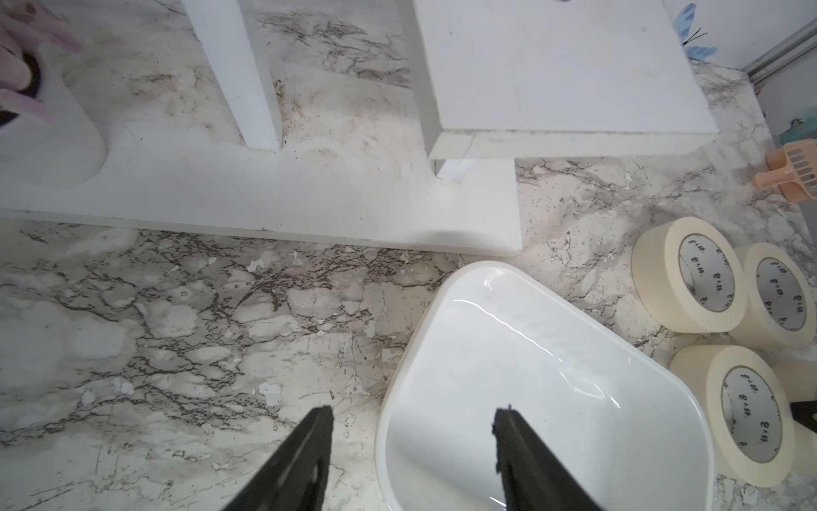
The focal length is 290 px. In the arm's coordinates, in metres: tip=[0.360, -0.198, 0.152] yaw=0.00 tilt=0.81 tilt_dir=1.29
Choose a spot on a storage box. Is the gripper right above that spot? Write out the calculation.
Storage box: at (530, 354)
Going straight down, the gripper lands at: (362, 385)
Gap right in the image: about 0.153 m
Gap up in the image: about 0.022 m
Image right, in the arm's axes = (cos(yaw), sin(yaw)) = (cos(0.00), sin(0.00)) = (1.000, 0.000)
Image up, in the arm's axes = (-sin(yaw), cos(yaw)) = (0.000, 1.000)
Move = gap right * image right + gap up * image up = 0.153 * (1.000, 0.000) + 0.022 * (0.000, 1.000) = (0.153, 0.022) m
Target = tip + move = (0.360, -0.198) + (0.153, 0.022) = (0.513, -0.176) m
Length of the move = sqrt(0.153^2 + 0.022^2) = 0.155 m
Lined up (within 0.02 m)? 0.155 >= 0.02, so no
